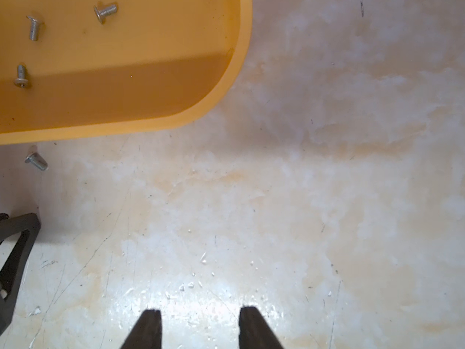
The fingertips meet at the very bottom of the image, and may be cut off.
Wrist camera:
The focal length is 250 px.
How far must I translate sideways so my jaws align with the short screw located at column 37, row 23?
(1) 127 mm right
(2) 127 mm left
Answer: 2
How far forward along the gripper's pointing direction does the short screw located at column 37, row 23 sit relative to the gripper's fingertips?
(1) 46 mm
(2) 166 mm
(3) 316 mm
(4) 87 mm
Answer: 2
